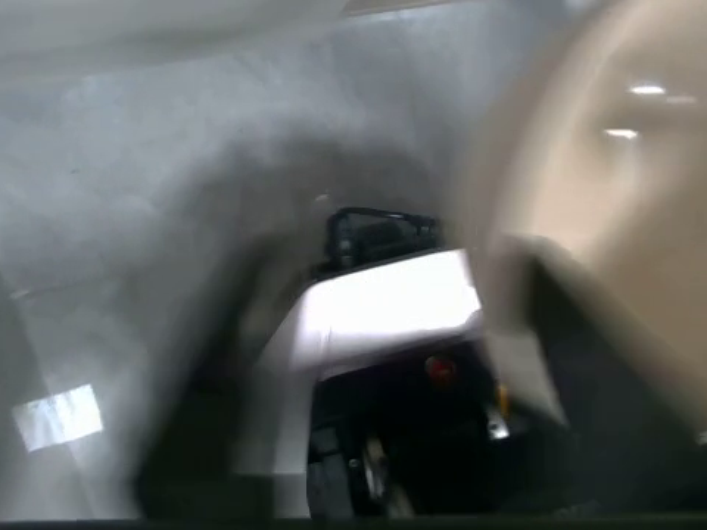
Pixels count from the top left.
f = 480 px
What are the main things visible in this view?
A white and black device, a large rounded object, dark gripper fingers, a floor and a small pale patch

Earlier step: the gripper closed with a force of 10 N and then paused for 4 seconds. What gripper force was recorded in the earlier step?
The recorded gripper force was 10 N.

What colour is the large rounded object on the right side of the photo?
Beige or tan

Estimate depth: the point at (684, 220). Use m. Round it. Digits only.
0.20

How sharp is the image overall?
Much of the image is blurry, especially the things nearest the camera.

